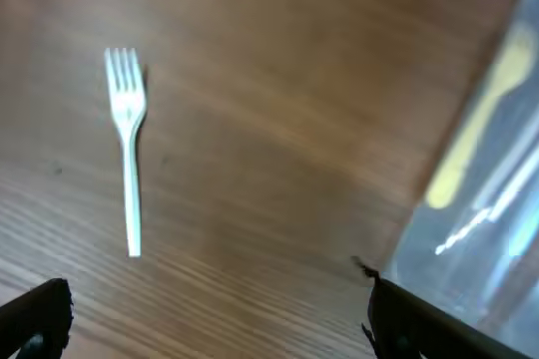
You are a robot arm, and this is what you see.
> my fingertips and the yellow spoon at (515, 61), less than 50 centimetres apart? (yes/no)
yes
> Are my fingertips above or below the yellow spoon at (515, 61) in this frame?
below
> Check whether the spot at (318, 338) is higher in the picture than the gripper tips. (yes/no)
no
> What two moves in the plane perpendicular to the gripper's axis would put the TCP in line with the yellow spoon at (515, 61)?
right by 24.8 centimetres and up by 4.3 centimetres
